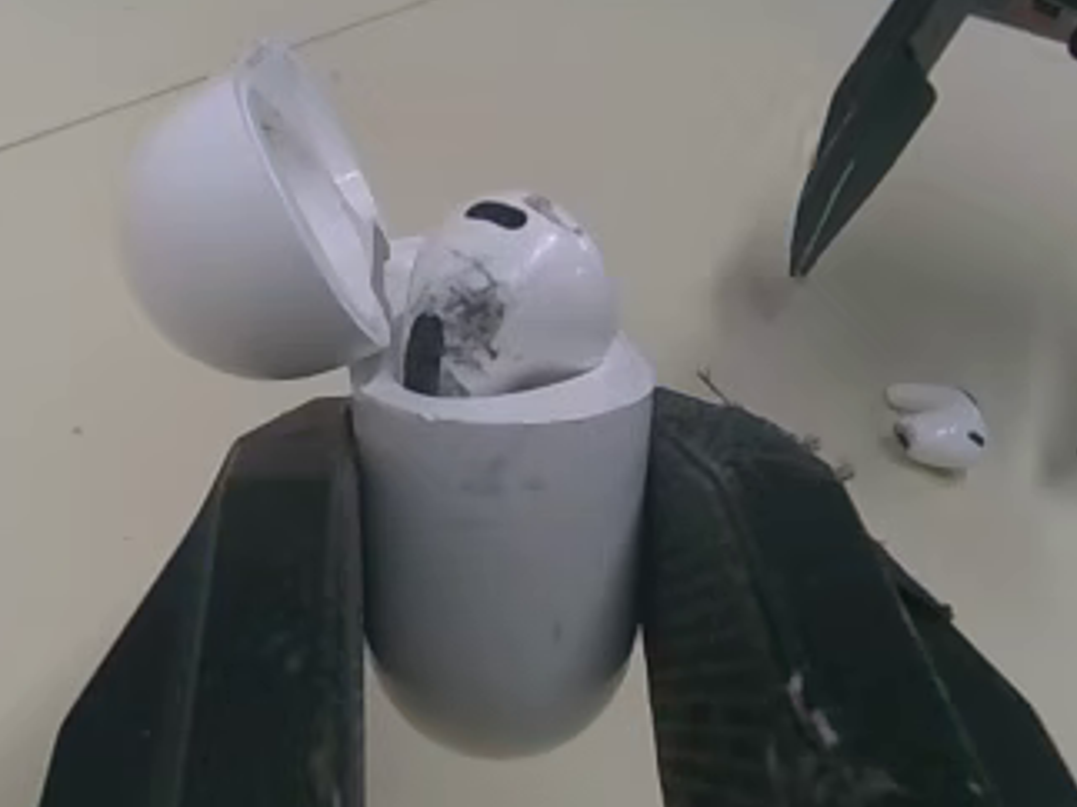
Prompt: Am I right that the earbud near 941,431 is wider than 0.0094 m?
Response: Yes.

Prompt: For the earbud near 941,431 and the lid, which is farther from the camera?
Response: The earbud.

Prompt: The earbud near 941,431 to the lid near 251,238, how far? Answer in metres. A rough figure will do.
Response: 0.24 m.

Prompt: how wide is the lid, more than 0.035 m?
Response: No.

